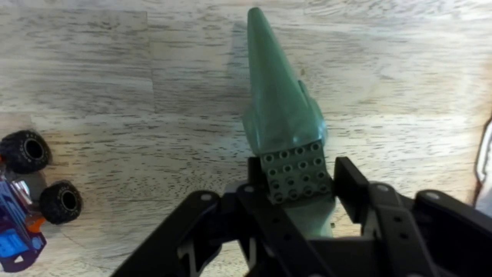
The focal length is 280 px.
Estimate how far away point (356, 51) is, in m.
0.188
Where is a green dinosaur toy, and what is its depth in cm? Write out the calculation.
Pixel: (284, 124)
Edges: (247, 137), (321, 112)
Span in pixels = sqrt((321 - 247)^2 + (137 - 112)^2) = 78 px
Real span ≈ 4.0 cm
Distance = focal length * real span / span in pixels = 280 * 4.0 / 78 = 14.4 cm
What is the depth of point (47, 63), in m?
0.179
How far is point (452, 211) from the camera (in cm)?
10.7
